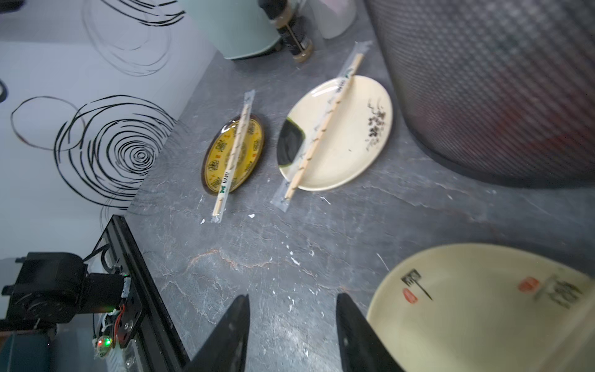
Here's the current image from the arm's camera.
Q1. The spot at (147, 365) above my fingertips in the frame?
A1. nope

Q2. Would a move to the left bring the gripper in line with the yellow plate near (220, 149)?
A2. yep

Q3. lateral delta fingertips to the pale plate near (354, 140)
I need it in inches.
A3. right by 2.9 in

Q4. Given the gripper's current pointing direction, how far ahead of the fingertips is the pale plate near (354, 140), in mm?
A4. about 182 mm

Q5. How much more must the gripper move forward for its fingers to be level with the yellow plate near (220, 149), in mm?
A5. about 332 mm

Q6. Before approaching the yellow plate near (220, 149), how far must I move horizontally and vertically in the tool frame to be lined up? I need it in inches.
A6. left by 5.7 in / down by 1.4 in

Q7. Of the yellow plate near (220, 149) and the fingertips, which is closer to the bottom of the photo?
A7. the fingertips

